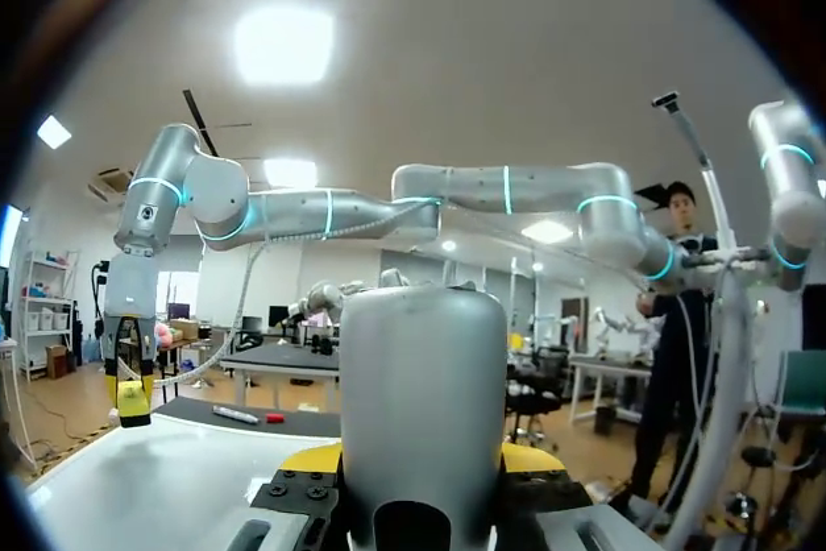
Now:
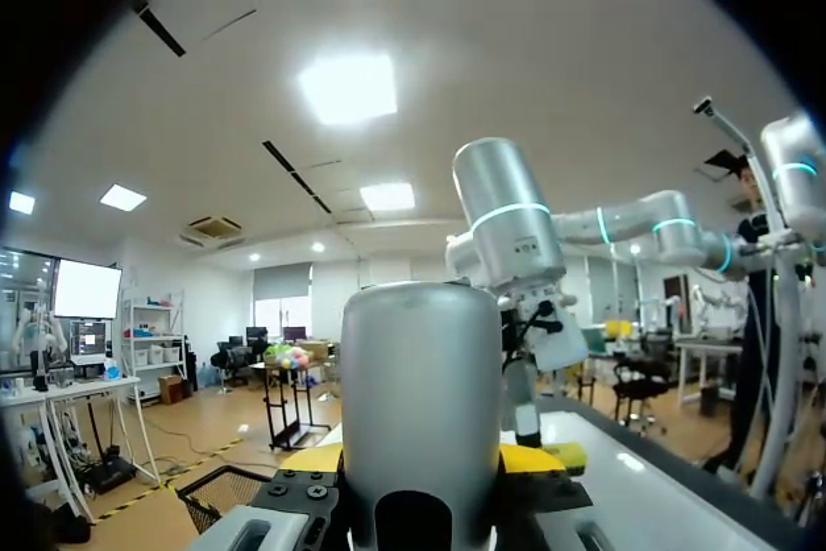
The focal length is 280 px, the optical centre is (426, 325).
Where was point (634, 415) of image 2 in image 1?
[521, 430]
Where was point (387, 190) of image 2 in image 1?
[291, 166]
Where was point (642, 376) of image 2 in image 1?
[531, 391]
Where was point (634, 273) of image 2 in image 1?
[532, 289]
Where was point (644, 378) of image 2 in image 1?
[534, 393]
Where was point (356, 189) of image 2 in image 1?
[260, 159]
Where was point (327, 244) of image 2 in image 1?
hidden
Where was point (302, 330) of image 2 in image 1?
[186, 308]
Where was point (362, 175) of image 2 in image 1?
[270, 145]
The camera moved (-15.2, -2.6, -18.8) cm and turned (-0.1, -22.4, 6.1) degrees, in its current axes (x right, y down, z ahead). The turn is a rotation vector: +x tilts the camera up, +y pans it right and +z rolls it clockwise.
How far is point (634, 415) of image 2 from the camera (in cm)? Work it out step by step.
Same point in image 1: (521, 430)
Lens distortion: too large to triangulate
Depth by eye ~ 204.3 cm
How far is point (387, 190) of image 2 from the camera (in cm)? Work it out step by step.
Same point in image 1: (291, 166)
Lens distortion: too large to triangulate
Depth by eye ~ 300.2 cm
